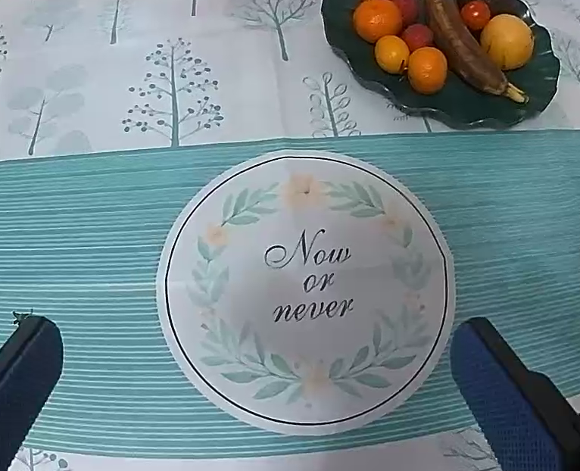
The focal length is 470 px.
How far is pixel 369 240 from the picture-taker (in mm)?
326

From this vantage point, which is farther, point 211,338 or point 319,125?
point 319,125

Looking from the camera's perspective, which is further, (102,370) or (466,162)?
(466,162)

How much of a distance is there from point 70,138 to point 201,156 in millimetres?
116

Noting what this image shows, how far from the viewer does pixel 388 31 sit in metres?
0.381

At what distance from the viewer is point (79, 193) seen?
0.332 meters

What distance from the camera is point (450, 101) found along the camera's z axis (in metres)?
0.374

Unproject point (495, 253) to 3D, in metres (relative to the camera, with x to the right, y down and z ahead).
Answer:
(0.154, 0.016, 0.326)

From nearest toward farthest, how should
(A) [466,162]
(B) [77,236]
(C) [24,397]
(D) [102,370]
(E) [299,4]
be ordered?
(C) [24,397] → (D) [102,370] → (B) [77,236] → (A) [466,162] → (E) [299,4]

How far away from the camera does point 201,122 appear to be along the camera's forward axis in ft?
1.193

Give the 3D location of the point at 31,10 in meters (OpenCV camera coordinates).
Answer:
(-0.292, -0.251, 0.424)

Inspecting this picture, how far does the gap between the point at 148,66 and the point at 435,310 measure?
1.041 feet

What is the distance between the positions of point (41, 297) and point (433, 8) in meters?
0.415

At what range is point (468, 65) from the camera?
1.187 ft

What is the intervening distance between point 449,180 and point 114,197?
258mm

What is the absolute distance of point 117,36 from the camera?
405 millimetres

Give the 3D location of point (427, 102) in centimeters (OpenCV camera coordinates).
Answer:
(11.4, -10.7, 36.0)

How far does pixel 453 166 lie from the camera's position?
356 millimetres

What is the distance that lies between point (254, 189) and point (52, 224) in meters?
0.156

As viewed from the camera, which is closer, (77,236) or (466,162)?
(77,236)

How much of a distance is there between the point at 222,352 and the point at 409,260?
0.466 feet

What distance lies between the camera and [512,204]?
34.4 centimetres

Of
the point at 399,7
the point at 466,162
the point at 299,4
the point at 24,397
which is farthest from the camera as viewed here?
the point at 299,4
